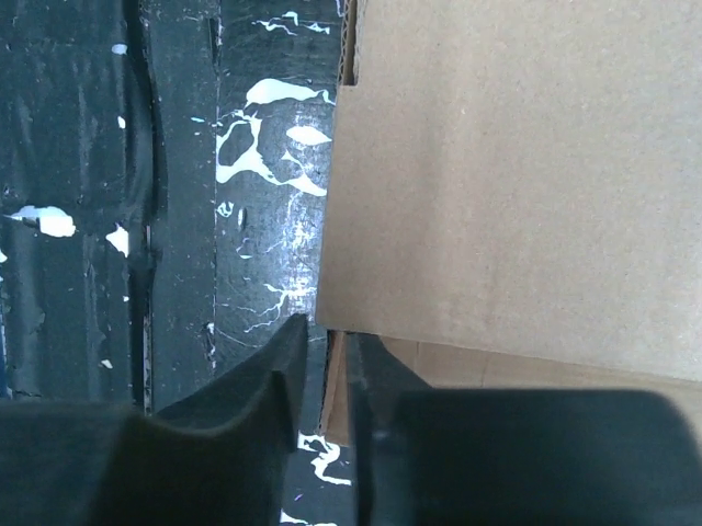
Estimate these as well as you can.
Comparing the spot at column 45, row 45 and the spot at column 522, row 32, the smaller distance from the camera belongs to the spot at column 522, row 32.
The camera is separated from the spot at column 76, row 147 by 191 millimeters.
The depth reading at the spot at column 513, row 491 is 30 millimeters.
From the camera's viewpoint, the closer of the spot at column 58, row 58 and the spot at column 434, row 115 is the spot at column 434, row 115.
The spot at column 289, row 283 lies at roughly 188 millimeters from the camera.
